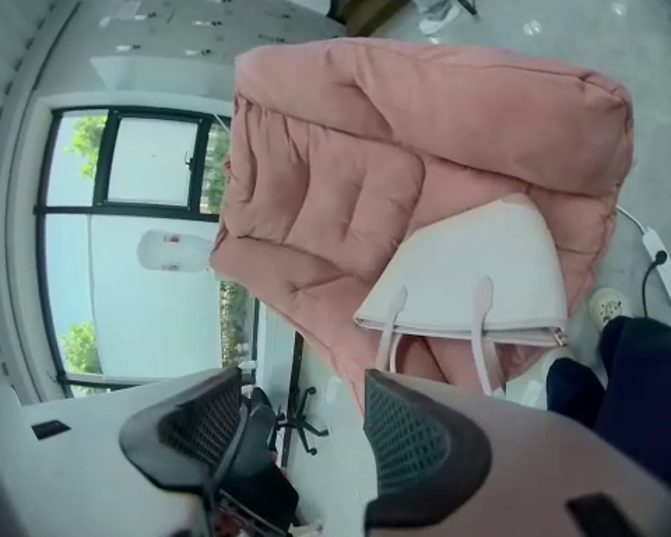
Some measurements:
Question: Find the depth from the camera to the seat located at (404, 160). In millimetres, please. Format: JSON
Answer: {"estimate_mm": 474}

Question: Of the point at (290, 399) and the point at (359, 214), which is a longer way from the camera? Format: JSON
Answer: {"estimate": "point at (290, 399)"}

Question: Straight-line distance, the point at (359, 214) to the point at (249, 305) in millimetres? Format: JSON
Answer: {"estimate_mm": 1849}

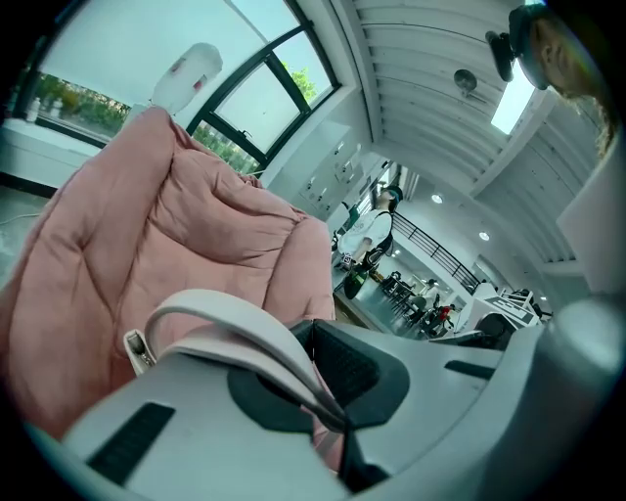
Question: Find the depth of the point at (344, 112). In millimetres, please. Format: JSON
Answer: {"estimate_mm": 1569}

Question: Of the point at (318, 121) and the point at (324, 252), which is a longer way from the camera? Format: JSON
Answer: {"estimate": "point at (318, 121)"}

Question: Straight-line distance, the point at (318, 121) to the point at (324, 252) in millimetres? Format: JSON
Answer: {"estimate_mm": 1866}

